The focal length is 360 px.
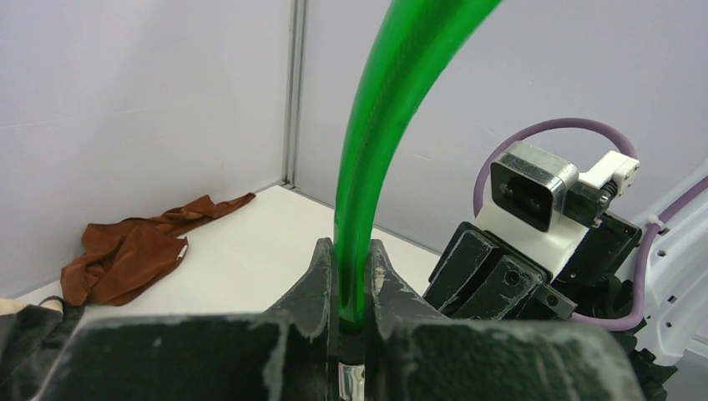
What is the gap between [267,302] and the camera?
58.5cm

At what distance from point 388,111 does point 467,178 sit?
728mm

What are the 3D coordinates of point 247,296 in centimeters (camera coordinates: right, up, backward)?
(-18.4, -15.4, -58.8)

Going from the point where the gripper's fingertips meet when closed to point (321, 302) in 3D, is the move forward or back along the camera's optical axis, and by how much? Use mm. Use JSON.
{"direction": "back", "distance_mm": 66}

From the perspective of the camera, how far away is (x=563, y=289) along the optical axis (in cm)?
27.6

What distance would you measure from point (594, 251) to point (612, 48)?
0.490 metres

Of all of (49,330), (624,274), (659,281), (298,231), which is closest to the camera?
(624,274)

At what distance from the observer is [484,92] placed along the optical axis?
2.284ft

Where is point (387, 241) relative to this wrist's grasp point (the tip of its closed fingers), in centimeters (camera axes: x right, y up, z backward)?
(6.3, -6.9, -64.1)

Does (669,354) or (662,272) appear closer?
(662,272)

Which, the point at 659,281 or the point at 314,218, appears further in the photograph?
the point at 314,218

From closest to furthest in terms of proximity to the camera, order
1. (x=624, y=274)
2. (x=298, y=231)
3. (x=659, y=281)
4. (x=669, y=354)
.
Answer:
(x=624, y=274)
(x=659, y=281)
(x=669, y=354)
(x=298, y=231)

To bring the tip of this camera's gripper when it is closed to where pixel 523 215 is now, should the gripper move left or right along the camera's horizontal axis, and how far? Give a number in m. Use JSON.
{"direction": "right", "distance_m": 0.098}

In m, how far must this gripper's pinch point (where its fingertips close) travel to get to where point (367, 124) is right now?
0.076

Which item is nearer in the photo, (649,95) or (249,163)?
(649,95)

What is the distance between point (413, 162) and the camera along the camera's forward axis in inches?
32.30

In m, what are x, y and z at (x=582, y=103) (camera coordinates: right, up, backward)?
(0.386, 0.171, -0.620)

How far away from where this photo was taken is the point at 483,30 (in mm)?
659

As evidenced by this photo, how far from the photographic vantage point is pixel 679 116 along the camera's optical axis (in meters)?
0.561

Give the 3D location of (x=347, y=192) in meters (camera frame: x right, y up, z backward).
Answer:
(-0.003, 0.002, -0.098)

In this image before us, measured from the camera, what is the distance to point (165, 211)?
0.715 m

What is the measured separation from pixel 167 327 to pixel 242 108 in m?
0.835

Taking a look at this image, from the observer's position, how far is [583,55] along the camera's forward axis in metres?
0.596

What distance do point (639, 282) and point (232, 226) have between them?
67.9 cm

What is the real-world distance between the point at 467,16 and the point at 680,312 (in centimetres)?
46.2

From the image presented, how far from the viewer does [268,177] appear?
0.955 m

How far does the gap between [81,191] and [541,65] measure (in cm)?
80.6
